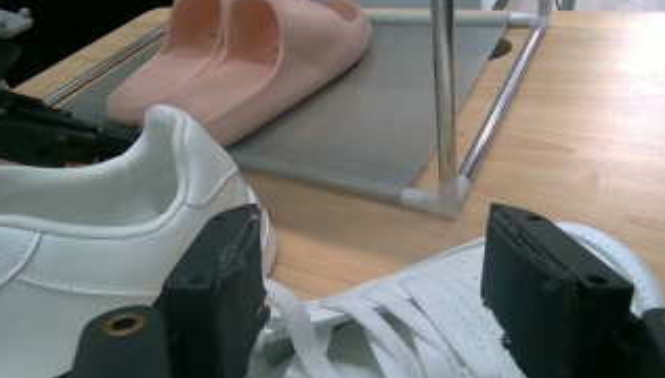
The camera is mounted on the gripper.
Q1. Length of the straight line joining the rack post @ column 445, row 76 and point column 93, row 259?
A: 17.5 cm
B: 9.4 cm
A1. A: 17.5 cm

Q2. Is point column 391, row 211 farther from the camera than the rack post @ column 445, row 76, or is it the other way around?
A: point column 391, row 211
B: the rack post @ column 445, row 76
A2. A: point column 391, row 211

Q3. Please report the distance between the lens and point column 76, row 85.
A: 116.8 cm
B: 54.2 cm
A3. B: 54.2 cm

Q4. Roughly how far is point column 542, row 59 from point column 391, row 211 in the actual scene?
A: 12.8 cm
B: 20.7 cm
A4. B: 20.7 cm

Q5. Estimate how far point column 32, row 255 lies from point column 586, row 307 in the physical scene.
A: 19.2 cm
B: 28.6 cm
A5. A: 19.2 cm

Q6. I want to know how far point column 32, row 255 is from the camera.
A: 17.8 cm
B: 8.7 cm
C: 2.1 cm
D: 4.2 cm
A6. A: 17.8 cm

